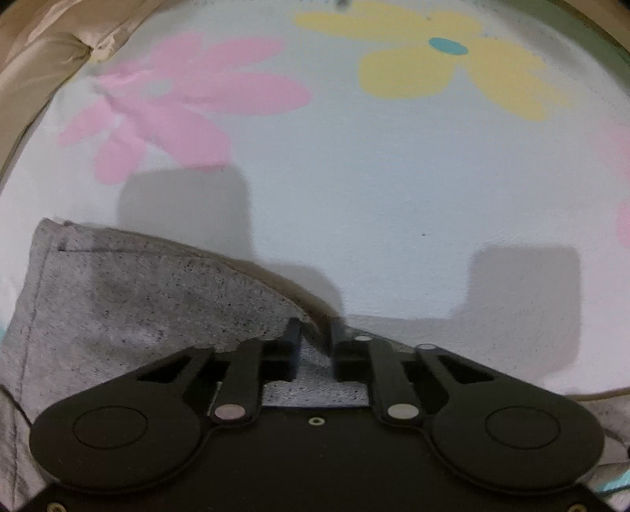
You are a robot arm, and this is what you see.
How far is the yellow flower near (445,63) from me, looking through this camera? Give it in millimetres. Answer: 226
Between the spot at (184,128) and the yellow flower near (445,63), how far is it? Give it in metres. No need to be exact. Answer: 0.26
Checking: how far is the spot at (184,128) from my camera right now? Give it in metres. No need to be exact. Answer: 0.20
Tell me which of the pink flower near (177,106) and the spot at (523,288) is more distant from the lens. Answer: pink flower near (177,106)
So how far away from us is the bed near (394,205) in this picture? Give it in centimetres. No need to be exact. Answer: 18
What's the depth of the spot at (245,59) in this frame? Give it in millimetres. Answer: 227
